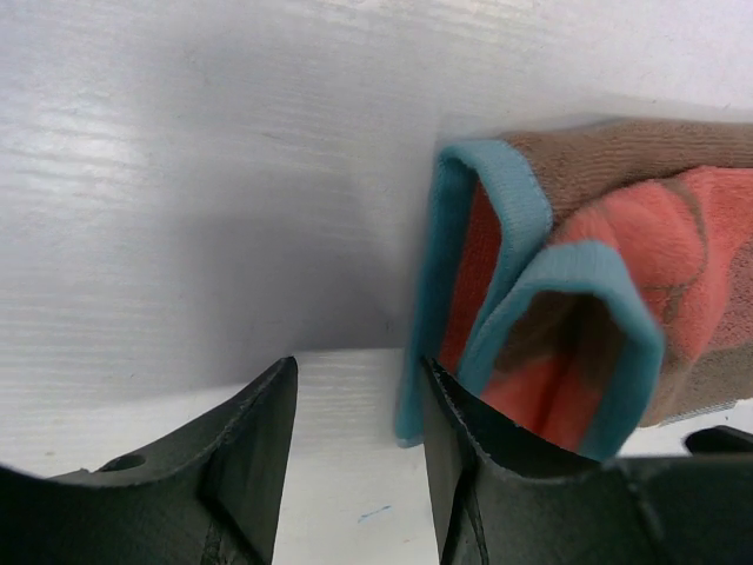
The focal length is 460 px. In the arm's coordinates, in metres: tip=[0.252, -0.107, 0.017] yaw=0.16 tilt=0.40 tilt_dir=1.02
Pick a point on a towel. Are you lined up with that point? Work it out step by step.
Towel: pixel (558, 306)
Spot straight below the gripper: (353, 347)
Gap right in the image ≈ 0.055 m
Gap up in the image ≈ 0.023 m
Image right, in the arm's axes = (cos(yaw), sin(yaw)) = (cos(0.16), sin(0.16)) = (0.987, 0.159)
Image up, in the arm's axes = (-sin(yaw), cos(yaw)) = (-0.159, 0.987)
Move = gap right * image right + gap up * image up = 0.055 * (0.987, 0.159) + 0.023 * (-0.159, 0.987) = (0.051, 0.031) m
New position = tip + move = (0.252, -0.107) + (0.051, 0.031) = (0.303, -0.076) m
Distance to move = sqrt(0.051^2 + 0.031^2) = 0.060 m
Lined up (within 0.02 m)? 0.060 >= 0.02, so no
